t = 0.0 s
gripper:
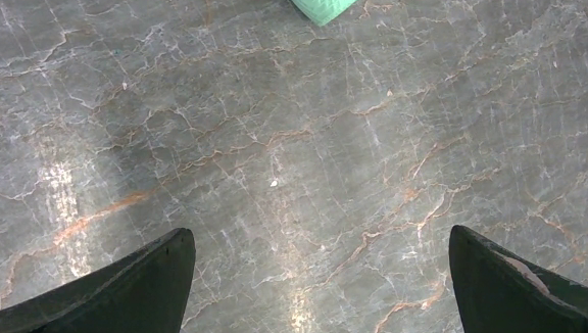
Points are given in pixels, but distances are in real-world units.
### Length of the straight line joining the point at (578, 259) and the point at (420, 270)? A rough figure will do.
18 cm

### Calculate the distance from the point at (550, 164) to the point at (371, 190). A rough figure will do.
18 cm

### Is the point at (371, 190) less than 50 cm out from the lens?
yes

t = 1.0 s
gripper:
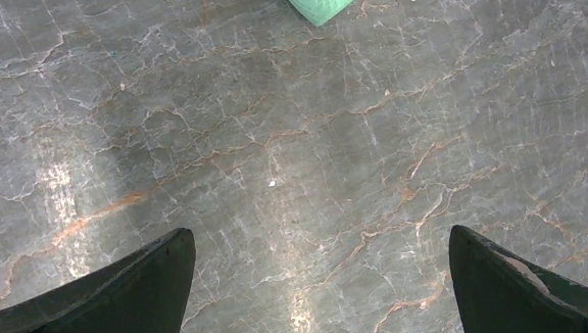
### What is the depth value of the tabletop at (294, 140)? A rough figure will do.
30 cm

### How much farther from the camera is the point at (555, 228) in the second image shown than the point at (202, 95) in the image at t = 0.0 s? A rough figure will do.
11 cm

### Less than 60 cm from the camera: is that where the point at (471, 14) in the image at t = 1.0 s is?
yes

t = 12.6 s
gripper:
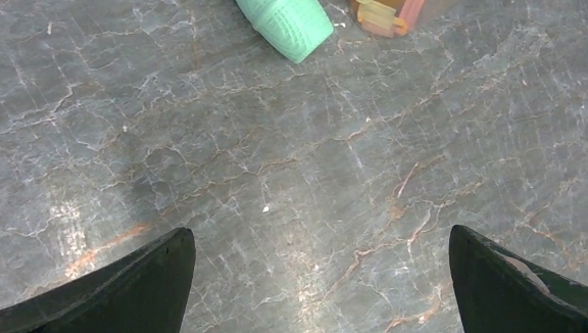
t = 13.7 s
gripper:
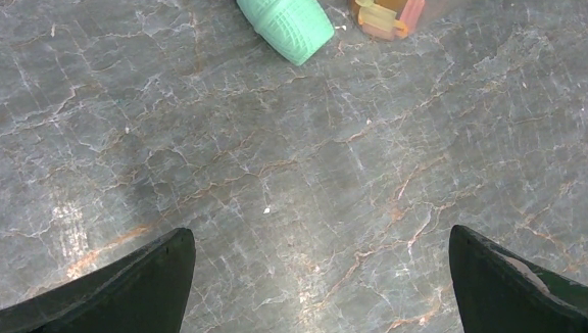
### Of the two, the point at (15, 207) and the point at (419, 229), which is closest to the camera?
the point at (15, 207)

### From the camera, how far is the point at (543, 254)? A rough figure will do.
40 cm

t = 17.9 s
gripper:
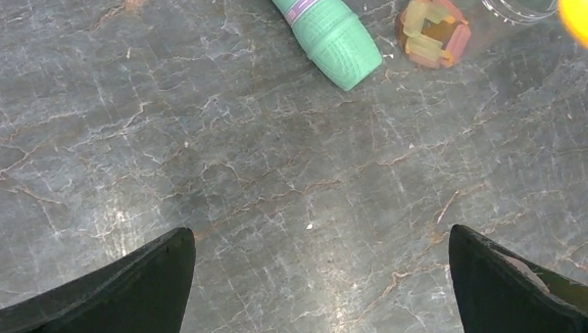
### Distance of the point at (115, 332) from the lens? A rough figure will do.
9 cm

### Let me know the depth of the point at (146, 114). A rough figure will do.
31 cm

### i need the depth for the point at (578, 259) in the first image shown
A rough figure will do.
40 cm

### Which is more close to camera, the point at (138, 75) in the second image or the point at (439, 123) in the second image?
the point at (138, 75) in the second image

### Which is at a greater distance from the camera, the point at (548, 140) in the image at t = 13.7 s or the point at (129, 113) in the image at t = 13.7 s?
the point at (548, 140) in the image at t = 13.7 s

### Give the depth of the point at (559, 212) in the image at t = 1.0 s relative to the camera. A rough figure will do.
39 cm

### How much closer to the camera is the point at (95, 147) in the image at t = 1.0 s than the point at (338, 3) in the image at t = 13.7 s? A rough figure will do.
8 cm

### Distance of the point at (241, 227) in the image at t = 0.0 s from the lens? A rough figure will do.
29 cm

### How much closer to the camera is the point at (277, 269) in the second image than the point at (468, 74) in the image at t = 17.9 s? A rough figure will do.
7 cm

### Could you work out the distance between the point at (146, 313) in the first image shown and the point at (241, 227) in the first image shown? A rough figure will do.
18 cm

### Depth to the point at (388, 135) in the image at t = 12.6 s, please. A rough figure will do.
35 cm

